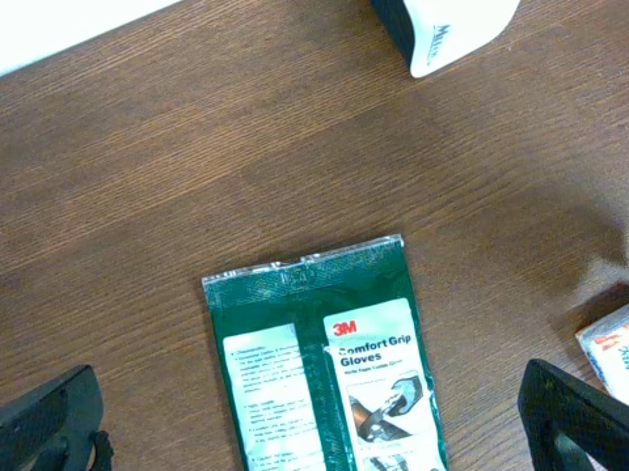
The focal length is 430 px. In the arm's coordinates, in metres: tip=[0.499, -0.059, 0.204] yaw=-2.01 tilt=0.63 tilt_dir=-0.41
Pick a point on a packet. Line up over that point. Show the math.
Packet: pixel (328, 374)
Spot straight below the gripper: (316, 336)
Offset right in the image ~ 0.007 m
Offset up in the image ~ -0.025 m
Image right, in the arm's axes = (cos(yaw), sin(yaw)) = (cos(-2.01), sin(-2.01)) = (-0.425, -0.905)
Image up, in the arm's axes = (-sin(yaw), cos(yaw)) = (0.905, -0.425)
Move = offset right * image right + offset up * image up = 0.007 * (-0.425, -0.905) + (-0.025) * (0.905, -0.425) = (-0.026, 0.004) m
Goal = tip + move = (0.499, -0.059) + (-0.026, 0.004) = (0.473, -0.055) m
Distance to move = sqrt((-0.026)**2 + 0.004**2) = 0.026 m
Lined up before the move (within 0.02 m)? 0.026 >= 0.02, so no
